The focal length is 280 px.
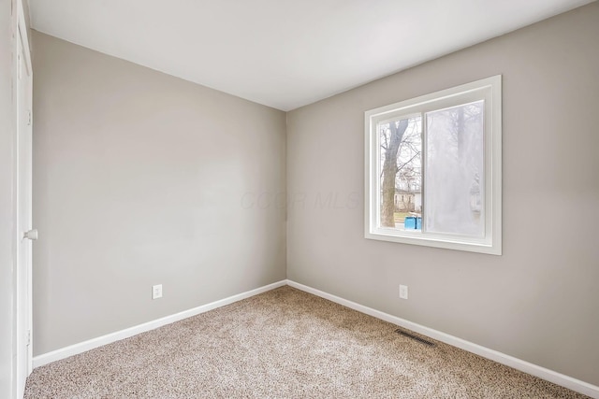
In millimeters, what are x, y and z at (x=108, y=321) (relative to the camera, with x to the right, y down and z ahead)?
(-1537, 985, 2211)

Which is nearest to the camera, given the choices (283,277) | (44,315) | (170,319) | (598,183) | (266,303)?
(598,183)

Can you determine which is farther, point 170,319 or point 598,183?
point 170,319

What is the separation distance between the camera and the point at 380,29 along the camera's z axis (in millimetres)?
1894

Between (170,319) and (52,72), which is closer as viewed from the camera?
(52,72)

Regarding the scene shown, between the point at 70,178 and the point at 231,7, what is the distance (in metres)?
1.68

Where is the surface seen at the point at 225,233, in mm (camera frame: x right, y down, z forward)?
(-815, 369, 3016)

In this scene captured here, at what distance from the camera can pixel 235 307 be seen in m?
2.92

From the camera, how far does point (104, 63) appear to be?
2189mm

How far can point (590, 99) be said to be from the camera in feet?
5.38

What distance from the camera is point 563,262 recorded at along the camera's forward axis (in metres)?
1.73

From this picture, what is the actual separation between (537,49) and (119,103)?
3.09 metres

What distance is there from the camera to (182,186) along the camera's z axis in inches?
104

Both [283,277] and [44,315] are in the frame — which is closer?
[44,315]

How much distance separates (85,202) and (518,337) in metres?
3.29

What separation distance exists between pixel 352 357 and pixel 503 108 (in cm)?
210

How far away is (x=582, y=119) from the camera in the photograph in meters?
1.66

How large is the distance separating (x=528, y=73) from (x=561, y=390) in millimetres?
2033

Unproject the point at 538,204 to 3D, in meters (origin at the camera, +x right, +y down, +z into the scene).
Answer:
(1.58, 0.03, 1.82)

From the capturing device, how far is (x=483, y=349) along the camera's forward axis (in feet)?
6.70

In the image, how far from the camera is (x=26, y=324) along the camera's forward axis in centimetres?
175

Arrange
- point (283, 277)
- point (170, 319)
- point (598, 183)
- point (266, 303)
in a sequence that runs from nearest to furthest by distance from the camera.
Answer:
point (598, 183) < point (170, 319) < point (266, 303) < point (283, 277)

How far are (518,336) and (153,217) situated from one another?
117 inches
